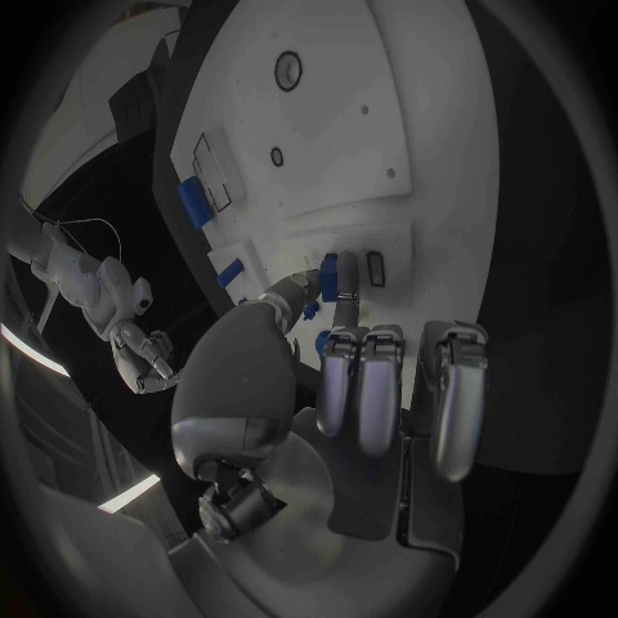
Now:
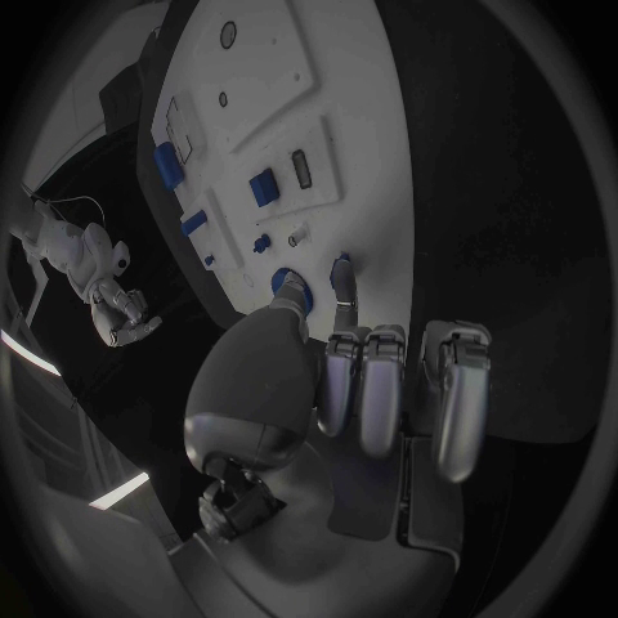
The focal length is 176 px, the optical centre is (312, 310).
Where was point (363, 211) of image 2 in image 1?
[428, 315]
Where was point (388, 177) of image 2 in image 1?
[458, 296]
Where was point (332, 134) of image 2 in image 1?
[414, 244]
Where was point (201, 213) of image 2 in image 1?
[237, 261]
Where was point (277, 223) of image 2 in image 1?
hidden
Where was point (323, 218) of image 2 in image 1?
[386, 309]
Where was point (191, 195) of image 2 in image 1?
[222, 235]
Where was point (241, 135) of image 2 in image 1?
[301, 208]
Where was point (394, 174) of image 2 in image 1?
[464, 295]
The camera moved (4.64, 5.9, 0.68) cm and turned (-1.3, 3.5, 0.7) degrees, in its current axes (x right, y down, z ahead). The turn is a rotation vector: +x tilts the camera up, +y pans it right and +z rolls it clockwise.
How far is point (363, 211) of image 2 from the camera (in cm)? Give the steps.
Same point in image 1: (428, 315)
Lens distortion: too large to triangulate
Depth by eye ≈ 12.1 cm
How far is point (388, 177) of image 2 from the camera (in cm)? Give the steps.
Same point in image 1: (458, 296)
Lens distortion: too large to triangulate
Depth by eye ≈ 9.7 cm
